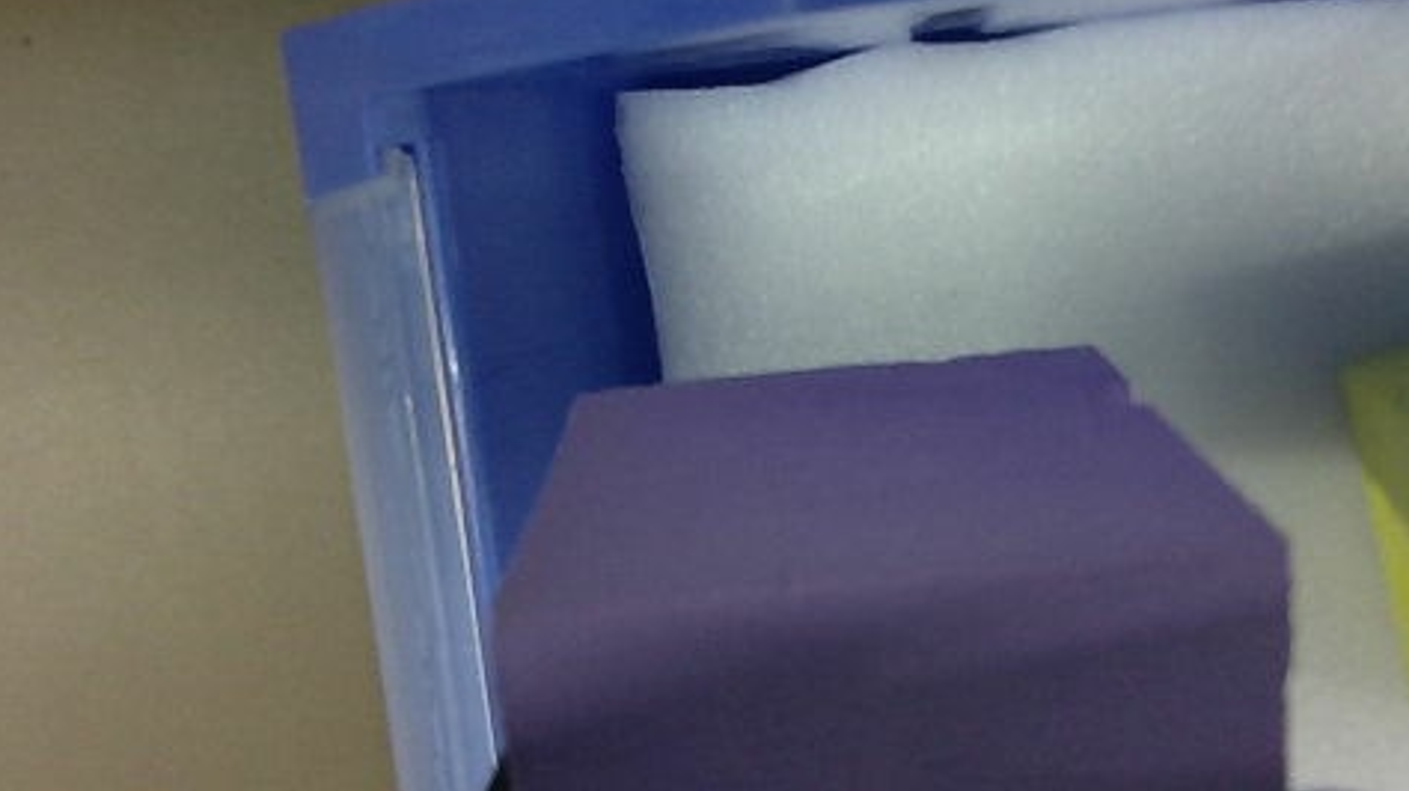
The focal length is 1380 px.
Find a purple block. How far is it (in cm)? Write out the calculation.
Pixel: (884, 652)
Endpoints: (497, 642), (1285, 642)
Apparent size = 1285 − 497 = 788 px
Physical size ≈ 6.0 cm
Depth = focal length × physical size / apparent size = 1380 × 6.0 / 788 = 10.5 cm
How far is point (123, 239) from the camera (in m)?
0.27
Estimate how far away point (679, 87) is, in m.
0.24
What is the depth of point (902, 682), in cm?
10.5
